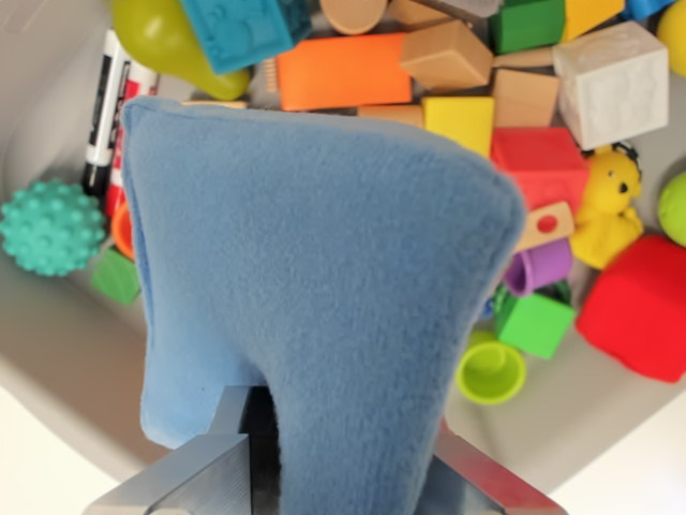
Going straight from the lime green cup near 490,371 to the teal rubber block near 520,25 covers 271 millimetres.
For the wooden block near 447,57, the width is 56 millimetres.
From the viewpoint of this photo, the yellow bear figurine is 404 millimetres away.
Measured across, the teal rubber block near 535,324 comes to 51 millimetres.
